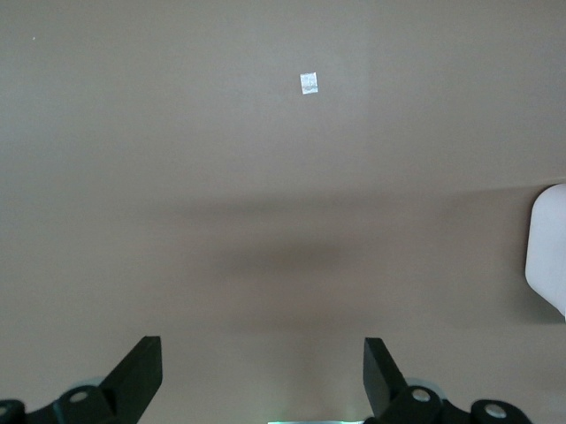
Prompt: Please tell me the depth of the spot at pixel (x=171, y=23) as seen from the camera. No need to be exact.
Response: 497 mm

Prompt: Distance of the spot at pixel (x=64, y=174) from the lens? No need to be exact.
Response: 560 mm

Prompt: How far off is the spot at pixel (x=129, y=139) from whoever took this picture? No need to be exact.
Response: 543 mm

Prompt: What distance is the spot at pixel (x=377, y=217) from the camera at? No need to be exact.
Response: 571 mm

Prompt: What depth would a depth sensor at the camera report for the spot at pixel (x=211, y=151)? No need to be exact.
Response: 546 mm

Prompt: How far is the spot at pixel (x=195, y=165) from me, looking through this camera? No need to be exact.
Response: 552 mm

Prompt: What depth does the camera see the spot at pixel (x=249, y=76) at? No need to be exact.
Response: 515 mm

